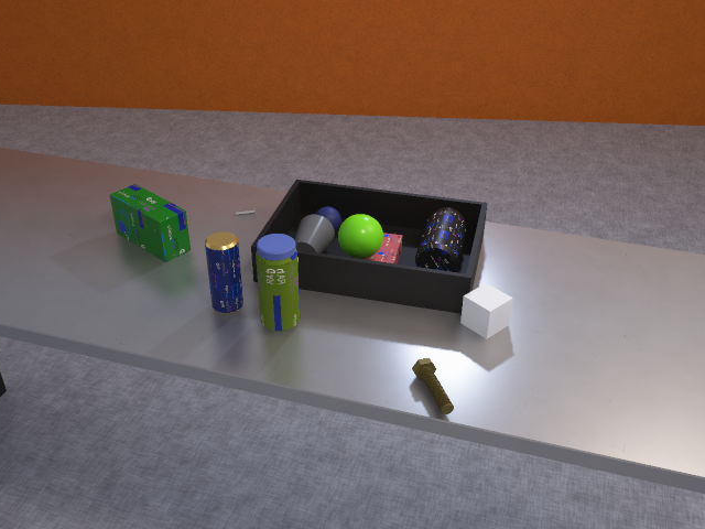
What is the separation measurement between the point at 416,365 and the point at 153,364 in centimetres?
41.2

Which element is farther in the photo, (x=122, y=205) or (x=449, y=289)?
(x=122, y=205)

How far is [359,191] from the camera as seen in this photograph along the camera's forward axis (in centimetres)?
151.1

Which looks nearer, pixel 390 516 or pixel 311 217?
pixel 311 217

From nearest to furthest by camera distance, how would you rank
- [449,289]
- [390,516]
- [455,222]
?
[449,289], [455,222], [390,516]

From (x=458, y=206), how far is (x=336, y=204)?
244 mm

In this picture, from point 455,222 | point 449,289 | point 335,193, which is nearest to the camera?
point 449,289

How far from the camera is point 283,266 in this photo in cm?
118.3

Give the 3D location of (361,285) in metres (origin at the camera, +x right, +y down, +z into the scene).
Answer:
(0.016, 0.037, 1.320)

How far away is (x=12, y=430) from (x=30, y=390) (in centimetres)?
16.7

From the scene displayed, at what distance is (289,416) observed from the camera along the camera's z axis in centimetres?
229.0

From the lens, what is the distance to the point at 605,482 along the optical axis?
6.866ft

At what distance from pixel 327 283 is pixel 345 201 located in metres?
0.254

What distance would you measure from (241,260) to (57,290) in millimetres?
326

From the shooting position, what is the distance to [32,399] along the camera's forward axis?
92.07 inches

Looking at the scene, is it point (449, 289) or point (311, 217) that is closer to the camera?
point (449, 289)

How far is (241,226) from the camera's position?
1534 millimetres

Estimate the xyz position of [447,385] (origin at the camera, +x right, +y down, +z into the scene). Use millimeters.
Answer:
(142, 180, 1153)

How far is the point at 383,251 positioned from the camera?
1396mm

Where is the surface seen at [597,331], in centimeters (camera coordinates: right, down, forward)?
(40.0, 10.9, 126.4)

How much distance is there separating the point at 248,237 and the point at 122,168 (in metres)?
0.436

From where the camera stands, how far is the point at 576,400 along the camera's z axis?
1.128 meters

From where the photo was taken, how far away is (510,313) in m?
1.261
